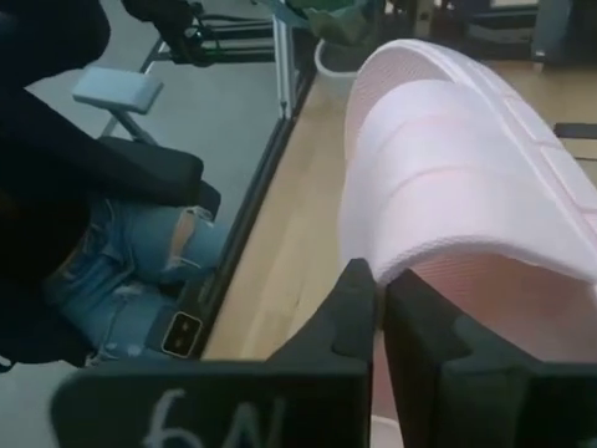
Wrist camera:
Prompt: What's the depth of point 465,331 in this frame, in centimeters? No need to be exact. Return JSON.
Response: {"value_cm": 7}

Prompt: What's the depth of point 258,350 in this frame, in centimeters? No need to be exact. Return JSON.
Response: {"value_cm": 44}

Prompt: What's the depth of point 315,207 in this frame, in centimeters? No need to be exact. Return JSON.
Response: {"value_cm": 50}

Prompt: What's the depth of point 454,356 in this frame, in centimeters? No need to be exact. Return JSON.
Response: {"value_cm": 6}

Prompt: What's the depth of point 81,293 in this frame, in centimeters? No need to be exact. Return JSON.
Response: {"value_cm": 79}

Prompt: What's the depth of point 161,325 in this frame, in centimeters? No need to be exact. Return JSON.
Response: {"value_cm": 43}

